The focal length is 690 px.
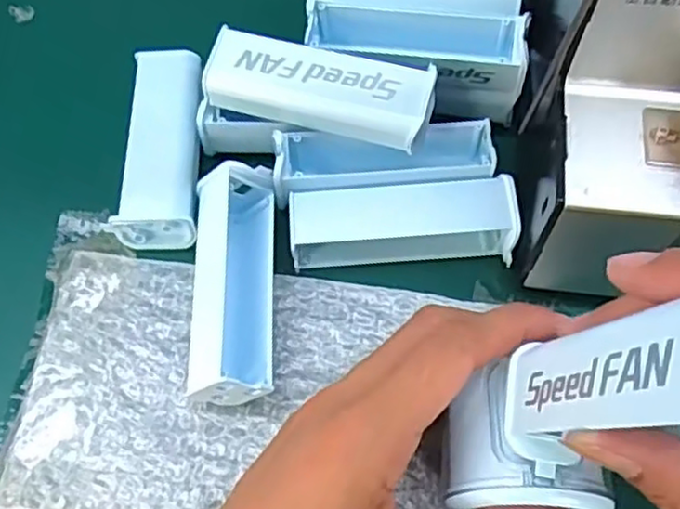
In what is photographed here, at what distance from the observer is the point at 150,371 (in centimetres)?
30.2

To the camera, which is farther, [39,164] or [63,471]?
[39,164]

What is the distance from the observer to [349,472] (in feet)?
0.699

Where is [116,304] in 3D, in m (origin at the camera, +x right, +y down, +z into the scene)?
(-0.102, 0.023, 0.317)

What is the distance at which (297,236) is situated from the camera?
1.004 ft

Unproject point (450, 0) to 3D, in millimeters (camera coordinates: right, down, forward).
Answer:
(53, -121, 331)

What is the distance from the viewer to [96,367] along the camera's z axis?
0.304 metres

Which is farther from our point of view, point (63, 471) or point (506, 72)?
point (506, 72)

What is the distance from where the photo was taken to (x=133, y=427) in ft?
0.952

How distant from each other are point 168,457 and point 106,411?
34mm

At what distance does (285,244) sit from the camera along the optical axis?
1.004 feet

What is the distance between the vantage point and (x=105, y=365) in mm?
304

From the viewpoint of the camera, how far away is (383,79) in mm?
302

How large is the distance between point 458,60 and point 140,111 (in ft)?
0.506

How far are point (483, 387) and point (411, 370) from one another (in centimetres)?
3.5

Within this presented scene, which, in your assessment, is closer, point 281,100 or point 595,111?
point 595,111

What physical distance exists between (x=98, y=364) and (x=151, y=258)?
5.7 centimetres

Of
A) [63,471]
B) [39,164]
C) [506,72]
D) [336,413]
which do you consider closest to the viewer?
[336,413]

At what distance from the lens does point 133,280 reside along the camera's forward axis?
0.322 m

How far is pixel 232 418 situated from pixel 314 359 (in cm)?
4.3

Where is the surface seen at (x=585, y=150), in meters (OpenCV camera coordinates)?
(0.091, -0.038, 0.256)

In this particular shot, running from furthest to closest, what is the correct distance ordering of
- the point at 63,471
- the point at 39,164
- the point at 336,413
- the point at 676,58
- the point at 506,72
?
the point at 39,164 > the point at 506,72 > the point at 63,471 > the point at 676,58 > the point at 336,413
